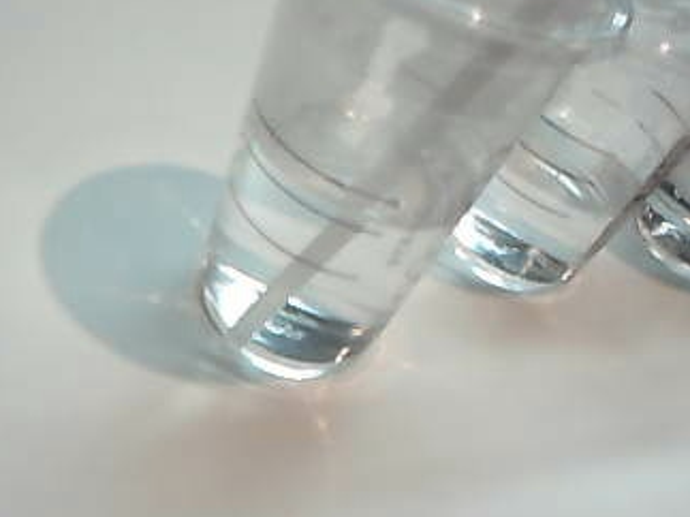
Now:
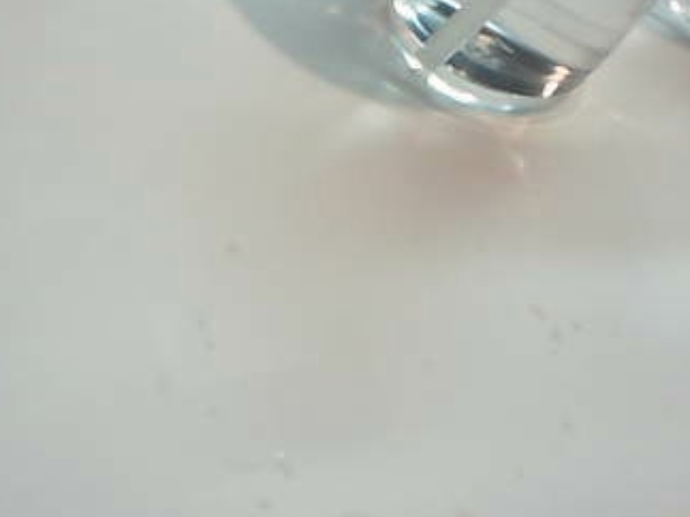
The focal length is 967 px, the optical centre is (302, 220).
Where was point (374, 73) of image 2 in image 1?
[191, 355]
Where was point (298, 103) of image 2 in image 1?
[120, 396]
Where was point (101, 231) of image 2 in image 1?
out of view
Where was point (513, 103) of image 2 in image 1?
[314, 369]
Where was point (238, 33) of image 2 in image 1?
[67, 334]
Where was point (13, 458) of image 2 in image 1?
out of view
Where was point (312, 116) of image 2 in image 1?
[134, 406]
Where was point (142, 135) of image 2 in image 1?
out of view
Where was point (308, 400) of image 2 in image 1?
out of view
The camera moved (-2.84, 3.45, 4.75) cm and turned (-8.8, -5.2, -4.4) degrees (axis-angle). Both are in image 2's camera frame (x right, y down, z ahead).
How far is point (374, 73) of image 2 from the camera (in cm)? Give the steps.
Match in image 1: (191, 355)
Lens distortion: small
Without the rotation = (191, 355) rotated by (8.8, 5.2, 4.4) degrees = (276, 200)
Shift in y = 200 − 73 = 127 px
Pixels from centre = 200 − 220 = -20 px
Depth = (focal length × move down − pixels from centre × move ahead) ÷ shift = (967 × 3.45 − (-20) × 4.75) ÷ 127 = (3336.15 − (-95)) ÷ 127 = 3431.15 ÷ 127 = 27.0 cm
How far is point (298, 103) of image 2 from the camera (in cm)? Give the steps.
Match in image 1: (120, 396)
Lens distortion: small
Without the rotation = (120, 396) rotated by (8.8, 5.2, 4.4) degrees = (205, 234)
Shift in y = 234 − 103 = 131 px
Pixels from centre = 234 − 220 = 14 px
Depth = (focal length × move down − pixels from centre × move ahead) ÷ shift = (967 × 3.45 − 14 × 4.75) ÷ 131 = (3336.15 − 66.5) ÷ 131 = 3269.65 ÷ 131 = 25.0 cm
